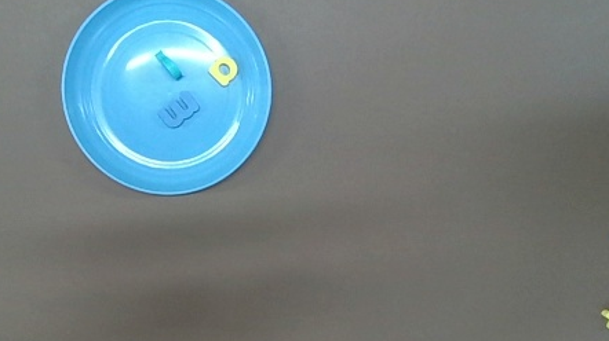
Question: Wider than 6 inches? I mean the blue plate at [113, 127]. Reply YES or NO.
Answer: YES

